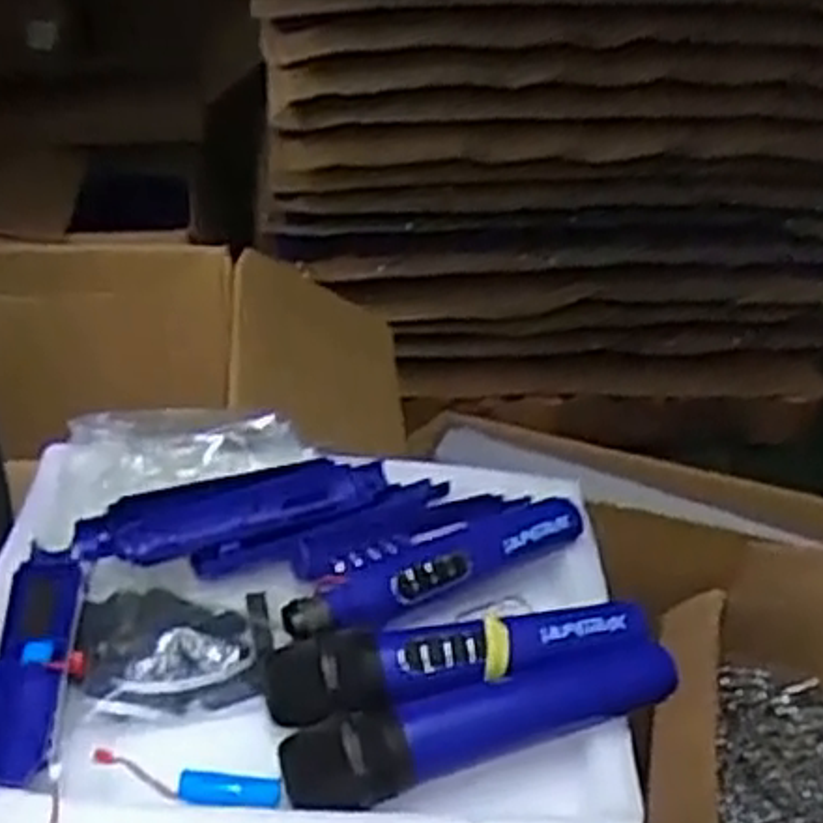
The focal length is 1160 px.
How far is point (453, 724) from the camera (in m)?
0.555
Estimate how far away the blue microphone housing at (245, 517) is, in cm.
70.0
